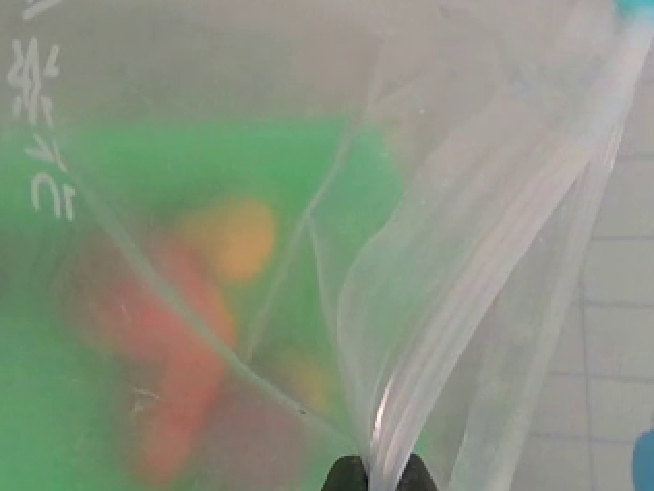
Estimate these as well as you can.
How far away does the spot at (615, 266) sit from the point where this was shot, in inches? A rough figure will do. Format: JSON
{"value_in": 30}
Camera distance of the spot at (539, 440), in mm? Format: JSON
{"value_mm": 817}
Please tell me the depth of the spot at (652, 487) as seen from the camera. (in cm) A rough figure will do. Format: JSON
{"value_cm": 76}
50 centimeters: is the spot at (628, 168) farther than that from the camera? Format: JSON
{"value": true}
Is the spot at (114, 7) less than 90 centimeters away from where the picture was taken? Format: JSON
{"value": true}
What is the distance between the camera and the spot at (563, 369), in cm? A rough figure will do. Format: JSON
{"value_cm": 80}
